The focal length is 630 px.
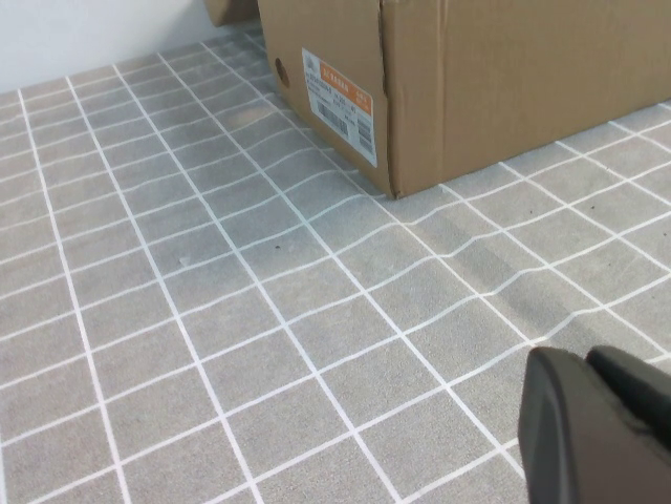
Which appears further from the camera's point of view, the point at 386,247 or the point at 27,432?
the point at 386,247

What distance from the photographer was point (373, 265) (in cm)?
36.7

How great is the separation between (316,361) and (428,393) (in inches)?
2.28

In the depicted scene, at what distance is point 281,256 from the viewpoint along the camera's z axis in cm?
38.4

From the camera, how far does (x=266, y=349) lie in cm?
32.6

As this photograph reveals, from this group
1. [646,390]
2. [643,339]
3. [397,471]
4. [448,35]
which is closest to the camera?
[646,390]

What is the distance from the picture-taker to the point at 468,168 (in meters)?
0.427

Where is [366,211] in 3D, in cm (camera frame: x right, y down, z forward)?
(2.2, -3.5, 40.6)

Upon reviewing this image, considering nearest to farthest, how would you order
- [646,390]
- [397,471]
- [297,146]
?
[646,390] → [397,471] → [297,146]

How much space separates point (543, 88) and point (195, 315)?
26.4 centimetres

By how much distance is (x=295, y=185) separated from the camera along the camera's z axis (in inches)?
17.37

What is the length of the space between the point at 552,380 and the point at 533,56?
0.352m

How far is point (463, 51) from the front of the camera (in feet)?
1.222

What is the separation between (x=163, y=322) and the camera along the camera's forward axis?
0.350 metres

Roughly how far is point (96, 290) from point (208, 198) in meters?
0.104

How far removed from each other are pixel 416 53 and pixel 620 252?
157mm

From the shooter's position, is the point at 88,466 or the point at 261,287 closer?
the point at 88,466

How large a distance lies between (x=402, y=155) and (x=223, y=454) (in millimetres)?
211

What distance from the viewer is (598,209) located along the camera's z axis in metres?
0.384

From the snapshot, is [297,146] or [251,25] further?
[251,25]

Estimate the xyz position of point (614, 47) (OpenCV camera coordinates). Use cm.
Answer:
(18.6, -14.4, 42.1)

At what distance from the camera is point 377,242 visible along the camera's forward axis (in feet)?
1.252

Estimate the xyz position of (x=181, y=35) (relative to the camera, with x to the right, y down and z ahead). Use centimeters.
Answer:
(-16.1, -24.8, 68.8)
